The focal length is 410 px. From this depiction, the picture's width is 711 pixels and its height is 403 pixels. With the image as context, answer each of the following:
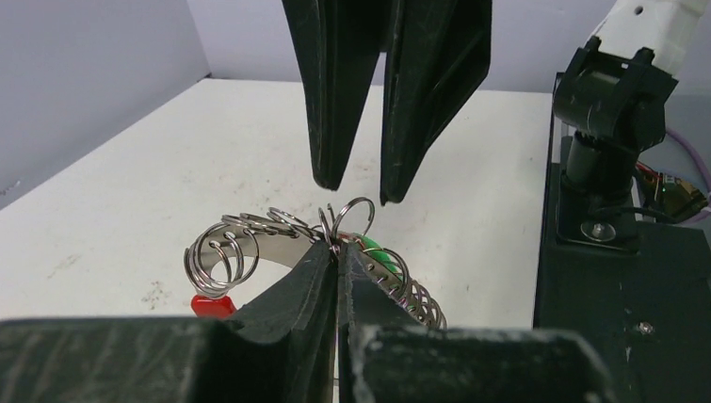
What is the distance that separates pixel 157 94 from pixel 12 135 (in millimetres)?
280

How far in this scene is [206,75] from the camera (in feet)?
3.137

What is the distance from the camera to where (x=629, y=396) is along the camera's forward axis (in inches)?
11.06

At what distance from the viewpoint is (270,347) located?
45mm

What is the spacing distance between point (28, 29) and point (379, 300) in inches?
30.15

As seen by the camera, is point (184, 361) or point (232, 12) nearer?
point (184, 361)

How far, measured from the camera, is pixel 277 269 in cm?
41.6

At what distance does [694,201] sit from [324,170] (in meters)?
0.446

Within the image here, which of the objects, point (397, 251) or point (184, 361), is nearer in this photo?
point (184, 361)

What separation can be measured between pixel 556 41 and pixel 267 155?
1.613 ft

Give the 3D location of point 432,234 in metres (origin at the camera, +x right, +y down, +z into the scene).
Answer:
(0.081, 0.035, 0.429)

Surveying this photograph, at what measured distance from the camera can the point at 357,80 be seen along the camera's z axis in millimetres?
166

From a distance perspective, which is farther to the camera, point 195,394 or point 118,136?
point 118,136

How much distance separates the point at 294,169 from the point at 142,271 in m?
0.226

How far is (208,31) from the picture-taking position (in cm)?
89.1

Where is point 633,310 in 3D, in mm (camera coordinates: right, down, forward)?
(228, 89, 333)

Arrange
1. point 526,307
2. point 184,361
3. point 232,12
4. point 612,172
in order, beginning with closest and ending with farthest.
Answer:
point 184,361 → point 526,307 → point 612,172 → point 232,12

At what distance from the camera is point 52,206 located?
561mm

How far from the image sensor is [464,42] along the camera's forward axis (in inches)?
6.27

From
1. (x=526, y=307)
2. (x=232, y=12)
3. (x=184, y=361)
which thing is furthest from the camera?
(x=232, y=12)

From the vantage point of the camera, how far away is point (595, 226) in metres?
0.397

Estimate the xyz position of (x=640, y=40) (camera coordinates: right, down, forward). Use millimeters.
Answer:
(235, -132, 335)

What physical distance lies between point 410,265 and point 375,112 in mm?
339
